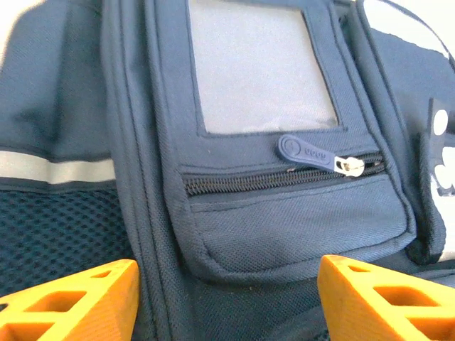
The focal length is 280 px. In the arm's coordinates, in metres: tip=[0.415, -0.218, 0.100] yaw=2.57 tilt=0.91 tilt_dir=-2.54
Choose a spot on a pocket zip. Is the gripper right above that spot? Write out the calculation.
Pocket zip: pixel (285, 173)
Going straight down, the gripper lands at: (224, 273)
Offset right in the image ≈ 0.030 m
Offset up in the image ≈ 0.042 m
Image right, in the arm's axes = (cos(yaw), sin(yaw)) = (cos(2.57), sin(2.57)) = (-0.841, 0.541)
Image up, in the arm's axes = (-sin(yaw), cos(yaw)) = (-0.541, -0.841)
Move = offset right * image right + offset up * image up = 0.030 * (-0.841, 0.541) + 0.042 * (-0.541, -0.841) = (-0.048, -0.019) m
Goal = tip + move = (0.415, -0.218) + (-0.048, -0.019) = (0.367, -0.237) m
Length of the move = sqrt((-0.048)^2 + (-0.019)^2) = 0.052 m
Lined up (within 0.02 m)? 0.052 >= 0.02, so no
